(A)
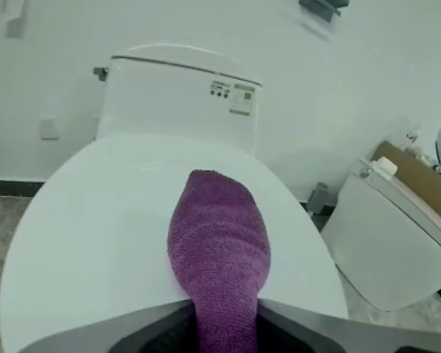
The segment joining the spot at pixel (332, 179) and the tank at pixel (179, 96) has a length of 41.2 in.
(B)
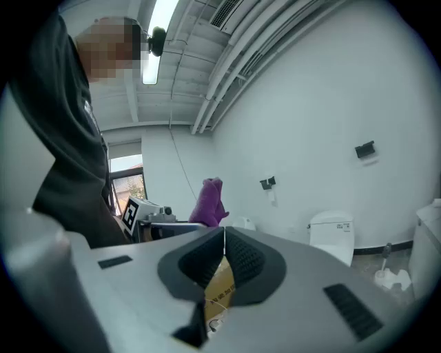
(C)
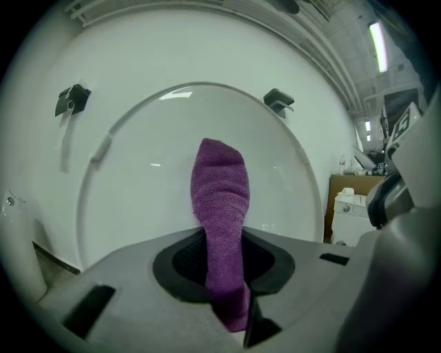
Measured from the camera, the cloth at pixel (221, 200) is 3.4 in away.
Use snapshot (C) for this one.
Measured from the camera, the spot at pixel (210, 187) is 3.7 in away.
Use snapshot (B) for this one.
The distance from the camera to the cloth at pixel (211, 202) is 5.9 in.
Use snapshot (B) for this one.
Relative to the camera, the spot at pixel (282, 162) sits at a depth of 45.5 in.
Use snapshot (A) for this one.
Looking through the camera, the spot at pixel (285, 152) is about 35.7 in away.
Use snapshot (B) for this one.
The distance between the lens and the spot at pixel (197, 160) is 83.1 in.
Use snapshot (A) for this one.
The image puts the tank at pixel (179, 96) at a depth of 16.2 in.
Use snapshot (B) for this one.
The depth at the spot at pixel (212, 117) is 86.2 in.
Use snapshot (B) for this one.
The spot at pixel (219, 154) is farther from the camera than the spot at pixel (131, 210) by 82.7 in.
